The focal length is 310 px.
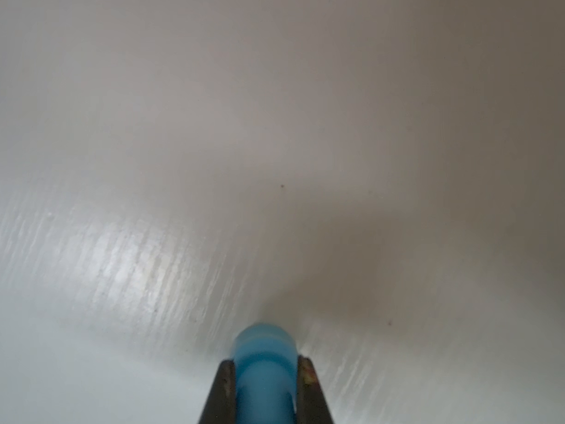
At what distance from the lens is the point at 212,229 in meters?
0.11

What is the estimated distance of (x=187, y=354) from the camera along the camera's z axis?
0.12 m

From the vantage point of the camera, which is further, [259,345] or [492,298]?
[492,298]

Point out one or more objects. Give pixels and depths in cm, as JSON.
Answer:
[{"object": "blue stamp", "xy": [264, 413], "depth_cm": 7.9}, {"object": "white table", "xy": [439, 125], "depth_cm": 11.5}]

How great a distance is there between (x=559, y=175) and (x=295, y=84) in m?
0.11

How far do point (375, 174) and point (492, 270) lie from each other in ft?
0.20

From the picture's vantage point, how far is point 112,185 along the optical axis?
0.10m

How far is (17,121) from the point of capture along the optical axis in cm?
9.4

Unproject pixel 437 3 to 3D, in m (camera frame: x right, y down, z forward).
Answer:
(0.053, -0.067, 0.108)

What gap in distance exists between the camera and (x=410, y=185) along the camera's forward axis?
0.383 ft

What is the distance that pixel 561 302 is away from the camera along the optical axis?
0.436ft

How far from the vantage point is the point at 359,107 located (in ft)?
0.36

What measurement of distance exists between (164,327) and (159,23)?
0.10 meters

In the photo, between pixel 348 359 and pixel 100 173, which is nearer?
pixel 100 173

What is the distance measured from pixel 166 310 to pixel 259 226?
0.146 ft

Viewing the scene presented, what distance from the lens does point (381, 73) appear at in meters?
0.11

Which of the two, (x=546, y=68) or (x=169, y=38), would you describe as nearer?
(x=169, y=38)

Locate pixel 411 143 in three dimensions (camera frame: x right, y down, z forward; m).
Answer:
(0.046, -0.023, 0.114)
